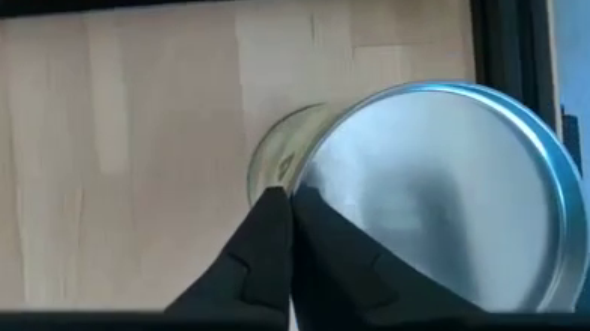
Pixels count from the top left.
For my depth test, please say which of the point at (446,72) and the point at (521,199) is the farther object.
The point at (446,72)

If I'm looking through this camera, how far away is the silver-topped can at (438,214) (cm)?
13 cm

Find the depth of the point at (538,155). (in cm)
13 cm

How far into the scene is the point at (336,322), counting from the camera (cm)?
7 cm

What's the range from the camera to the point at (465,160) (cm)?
12 cm

